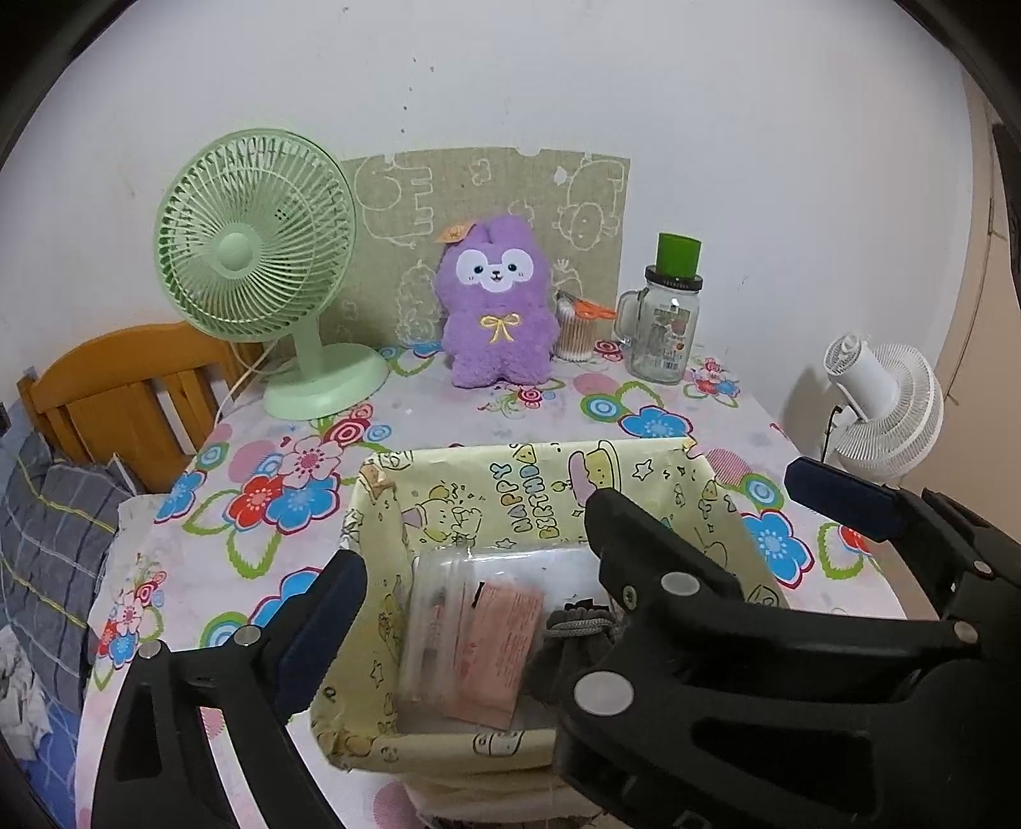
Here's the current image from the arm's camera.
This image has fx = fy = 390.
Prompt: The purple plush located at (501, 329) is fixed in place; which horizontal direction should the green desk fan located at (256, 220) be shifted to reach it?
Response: right

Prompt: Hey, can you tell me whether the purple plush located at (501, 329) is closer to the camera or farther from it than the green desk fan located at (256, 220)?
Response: farther

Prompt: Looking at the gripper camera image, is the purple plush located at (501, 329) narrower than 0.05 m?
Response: no

